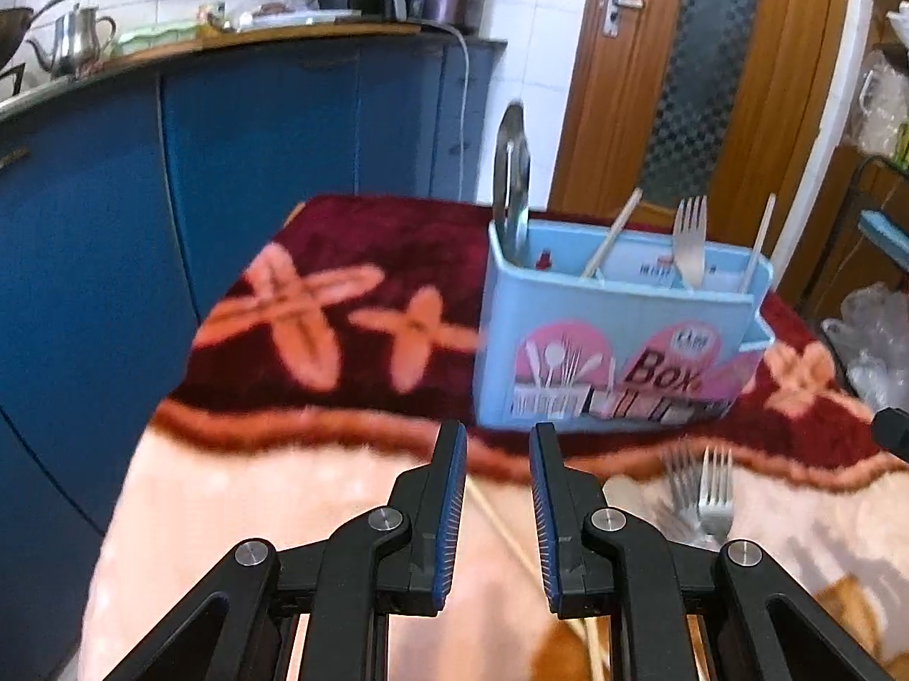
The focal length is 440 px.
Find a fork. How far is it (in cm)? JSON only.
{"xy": [689, 238], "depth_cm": 26.1}
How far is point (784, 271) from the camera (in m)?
1.322
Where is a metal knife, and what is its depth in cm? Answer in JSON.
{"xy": [510, 181], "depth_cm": 23.0}
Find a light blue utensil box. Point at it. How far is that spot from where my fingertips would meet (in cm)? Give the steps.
Where the fingertips would meet: at (501, 435), depth ≈ 13.1 cm
Light blue utensil box: at (619, 339), depth ≈ 22.3 cm
Forward = object depth - fingertip depth = 22.3 - 13.1 = 9.2 cm
Right of the fingertips ≈ 6.1 cm
Down from the fingertips ≈ -2.5 cm
Straight-line distance = √(forward² + right² + down²) = √(9.2² + 6.1² + (-2.5)²) = 11.3 cm
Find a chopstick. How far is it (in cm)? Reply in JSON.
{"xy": [505, 535], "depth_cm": 19.7}
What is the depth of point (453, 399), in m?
0.272
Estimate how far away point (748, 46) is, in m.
1.055
